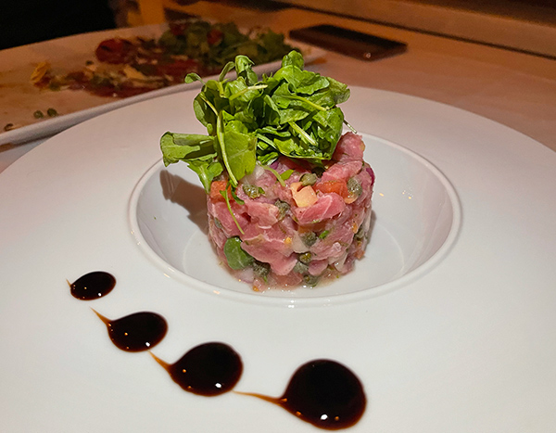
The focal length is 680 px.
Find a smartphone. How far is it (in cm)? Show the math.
Pixel: (348, 42)
Edges: (290, 31), (404, 51)
Apparent size = √((404 − 290)² + (51 − 31)²) = 116 px
Physical size ≈ 11.8 cm
Depth = focal length × physical size ÷ apparent size = 680 × 11.8 ÷ 116 = 69.2 cm
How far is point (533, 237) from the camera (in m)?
0.386
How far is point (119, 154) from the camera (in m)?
0.455
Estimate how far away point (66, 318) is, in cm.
34.7
